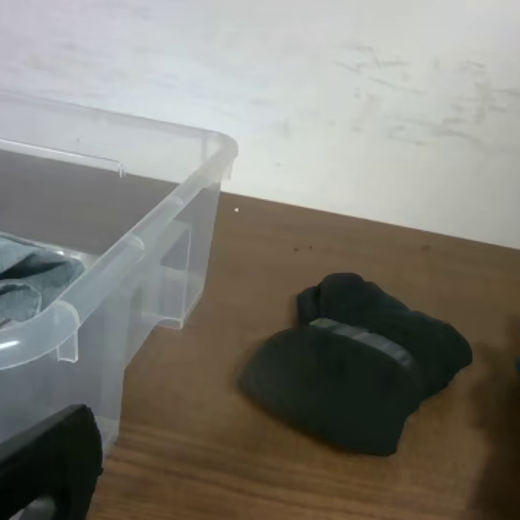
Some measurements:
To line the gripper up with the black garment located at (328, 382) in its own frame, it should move 3 millimetres to the right and 124 millimetres down.
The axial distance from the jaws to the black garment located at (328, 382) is 166 millimetres.
